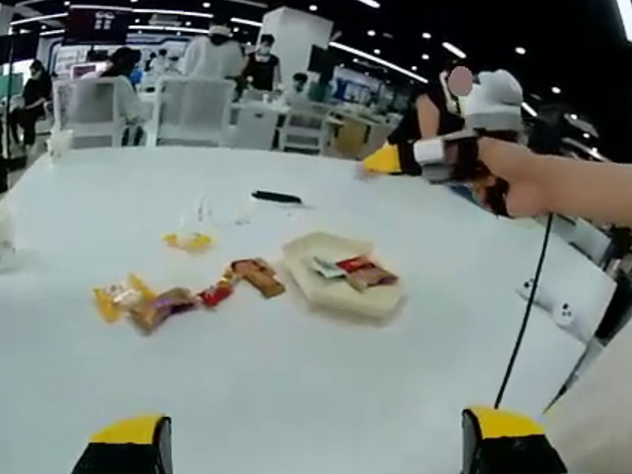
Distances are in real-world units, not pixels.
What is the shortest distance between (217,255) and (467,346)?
42.3 cm

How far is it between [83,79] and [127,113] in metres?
0.394

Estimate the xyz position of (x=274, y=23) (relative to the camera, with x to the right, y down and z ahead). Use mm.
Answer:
(-741, -4014, 4954)

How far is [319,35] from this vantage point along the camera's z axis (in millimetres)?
5243

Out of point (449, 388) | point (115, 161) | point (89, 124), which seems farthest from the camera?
point (89, 124)

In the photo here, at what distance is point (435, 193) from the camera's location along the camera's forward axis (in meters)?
1.324

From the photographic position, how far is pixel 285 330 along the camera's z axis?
386 mm

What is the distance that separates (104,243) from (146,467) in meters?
0.492

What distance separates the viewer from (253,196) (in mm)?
737

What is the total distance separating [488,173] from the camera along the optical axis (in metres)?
0.303

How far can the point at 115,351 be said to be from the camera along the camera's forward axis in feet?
0.920

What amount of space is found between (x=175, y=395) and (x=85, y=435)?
10.4 centimetres

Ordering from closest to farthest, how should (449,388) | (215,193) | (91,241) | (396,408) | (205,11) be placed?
(396,408), (449,388), (91,241), (215,193), (205,11)

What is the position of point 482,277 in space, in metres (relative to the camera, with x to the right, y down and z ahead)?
(0.392, 0.088, 0.675)

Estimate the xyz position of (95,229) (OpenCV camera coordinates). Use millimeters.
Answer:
(-391, -23, 470)

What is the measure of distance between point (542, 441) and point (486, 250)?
904 millimetres

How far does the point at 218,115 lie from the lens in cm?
174.2

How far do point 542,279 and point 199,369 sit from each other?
0.960 meters

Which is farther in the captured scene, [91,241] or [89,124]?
[89,124]

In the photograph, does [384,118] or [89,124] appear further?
[384,118]

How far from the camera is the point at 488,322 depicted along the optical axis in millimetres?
513

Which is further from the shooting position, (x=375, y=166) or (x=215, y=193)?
(x=215, y=193)

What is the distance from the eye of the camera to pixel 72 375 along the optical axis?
233 millimetres
